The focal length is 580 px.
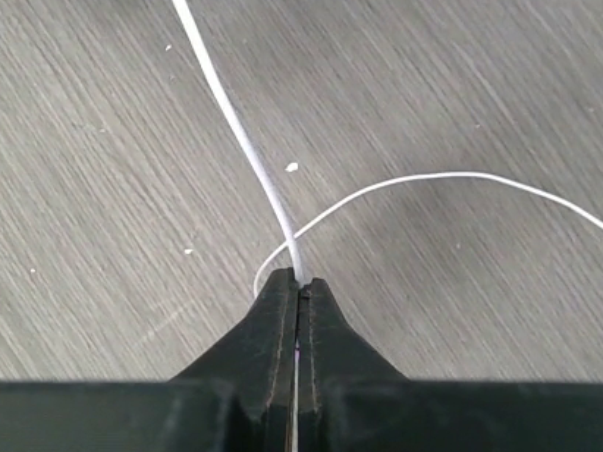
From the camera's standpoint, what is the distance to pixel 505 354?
25.4 centimetres

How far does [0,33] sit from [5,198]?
7.9 cm

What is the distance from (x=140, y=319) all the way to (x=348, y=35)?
16.2cm

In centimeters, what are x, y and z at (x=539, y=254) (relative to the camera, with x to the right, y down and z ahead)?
(10.5, 1.3, 25.1)

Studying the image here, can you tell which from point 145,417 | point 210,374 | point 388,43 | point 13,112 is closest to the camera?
point 145,417

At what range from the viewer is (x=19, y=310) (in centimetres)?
27.9

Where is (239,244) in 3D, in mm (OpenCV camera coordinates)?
(-28, 8, 266)

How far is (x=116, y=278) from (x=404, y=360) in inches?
5.48

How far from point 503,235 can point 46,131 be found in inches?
8.58

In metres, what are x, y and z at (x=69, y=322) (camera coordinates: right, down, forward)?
(-0.111, 0.046, 0.276)

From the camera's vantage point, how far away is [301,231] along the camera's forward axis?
10.30 inches

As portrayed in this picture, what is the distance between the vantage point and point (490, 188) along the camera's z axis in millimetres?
252

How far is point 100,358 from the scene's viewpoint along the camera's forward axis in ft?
0.903

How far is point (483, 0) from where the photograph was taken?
24.9 cm

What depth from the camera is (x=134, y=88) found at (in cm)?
26.8

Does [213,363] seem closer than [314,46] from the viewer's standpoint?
Yes

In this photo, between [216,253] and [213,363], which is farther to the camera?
[216,253]

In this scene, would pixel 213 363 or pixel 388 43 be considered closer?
pixel 213 363

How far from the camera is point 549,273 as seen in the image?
0.823ft

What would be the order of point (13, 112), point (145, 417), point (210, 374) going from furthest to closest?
1. point (13, 112)
2. point (210, 374)
3. point (145, 417)

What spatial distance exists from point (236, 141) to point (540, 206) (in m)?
0.139

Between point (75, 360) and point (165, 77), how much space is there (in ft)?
0.464

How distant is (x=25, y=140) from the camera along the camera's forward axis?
10.82 inches
